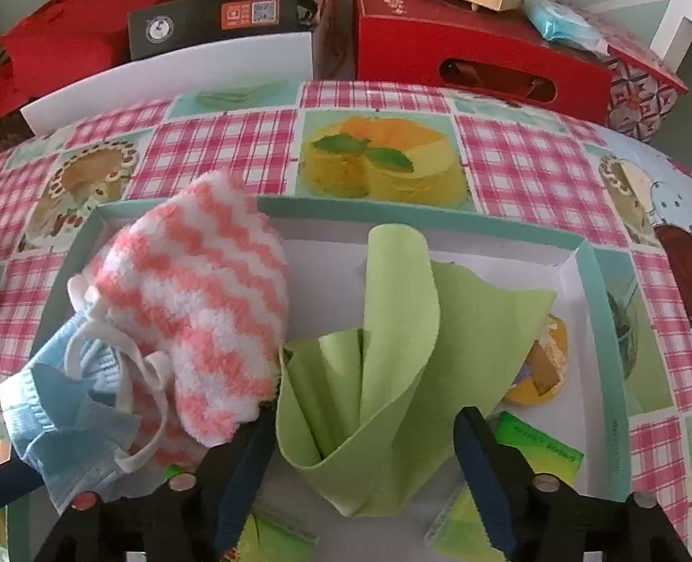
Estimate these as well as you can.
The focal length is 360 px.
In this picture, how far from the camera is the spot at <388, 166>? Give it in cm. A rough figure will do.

23

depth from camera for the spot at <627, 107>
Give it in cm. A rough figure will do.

39

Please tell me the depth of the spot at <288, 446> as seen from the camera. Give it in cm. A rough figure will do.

10

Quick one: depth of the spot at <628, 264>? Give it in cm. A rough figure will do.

20

